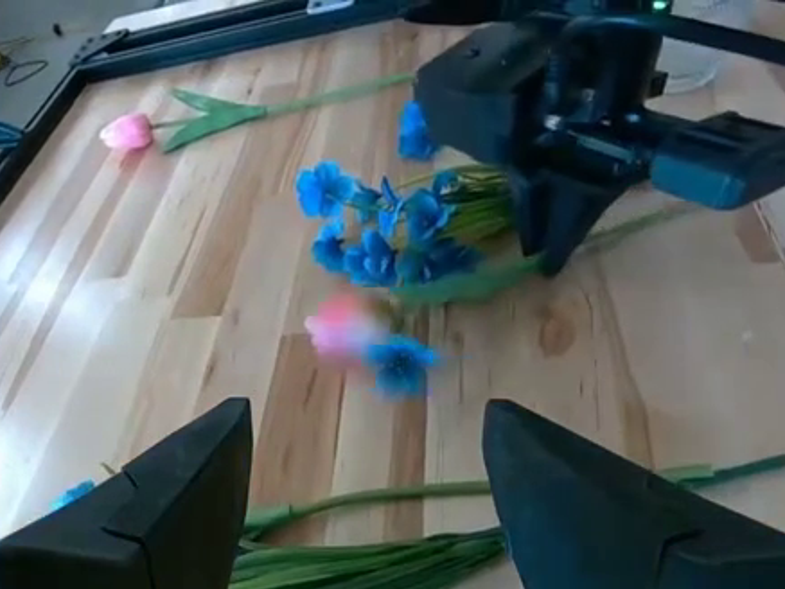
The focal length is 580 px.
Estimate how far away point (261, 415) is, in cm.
31.8
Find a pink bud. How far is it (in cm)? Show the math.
Position in the image: (128, 133)
Edges: (101, 131), (151, 131)
Apparent span = 151 − 101 = 50 px
True span ≈ 4.6 cm
Distance from the camera = focal length × true span / apparent span = 580 × 4.6 / 50 = 53.4 cm
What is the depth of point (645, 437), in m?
0.255
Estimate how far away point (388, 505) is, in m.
0.267
